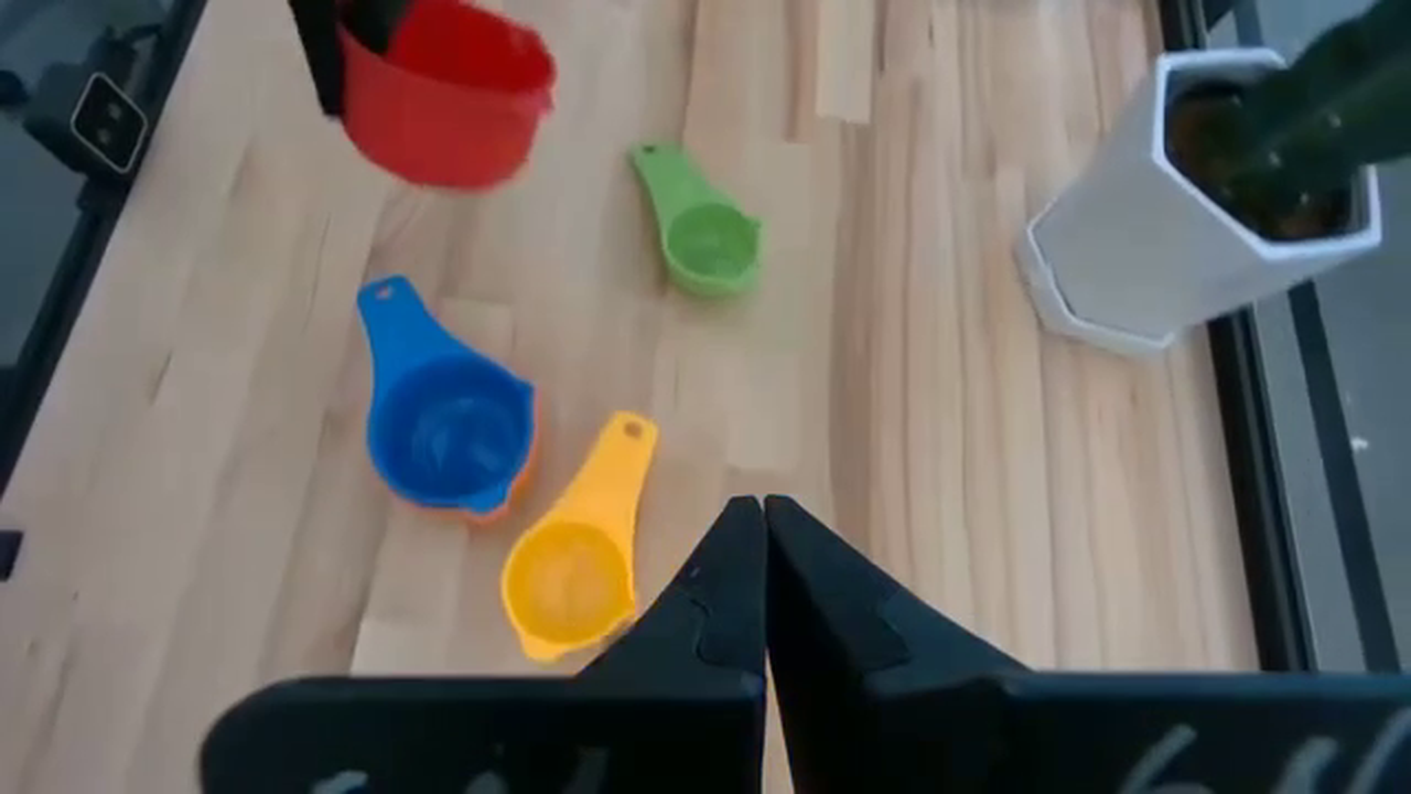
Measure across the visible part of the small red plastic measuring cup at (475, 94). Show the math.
Real size ≈ 6.8 cm
Edge pixels: (345, 94), (550, 94)
Apparent size = 550 - 345 = 205 px
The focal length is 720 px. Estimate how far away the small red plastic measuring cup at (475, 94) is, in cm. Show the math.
Depth = focal length · real size / apparent size = 720 · 6.8 / 205 = 23.9 cm
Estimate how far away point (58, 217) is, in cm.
42.3
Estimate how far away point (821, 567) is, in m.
0.08
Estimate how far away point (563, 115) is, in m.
0.49
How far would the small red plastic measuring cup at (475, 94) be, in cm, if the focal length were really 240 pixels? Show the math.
Depth = focal length · real size / apparent size = 240 · 6.8 / 205 = 8.0 cm
